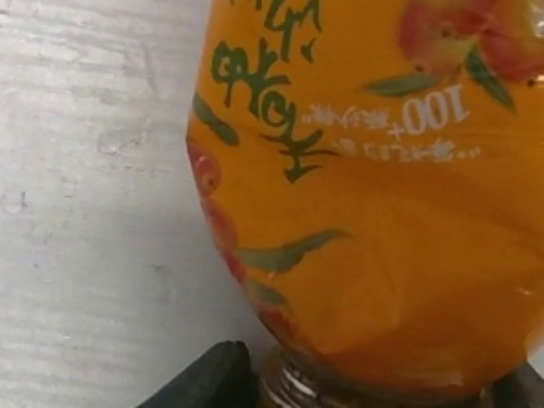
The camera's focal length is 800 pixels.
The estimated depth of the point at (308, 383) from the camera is 4.5 inches.
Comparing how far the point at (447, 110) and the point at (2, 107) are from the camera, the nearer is the point at (447, 110).
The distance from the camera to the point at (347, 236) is 3.8 inches.
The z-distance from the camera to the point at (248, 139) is 3.9 inches.
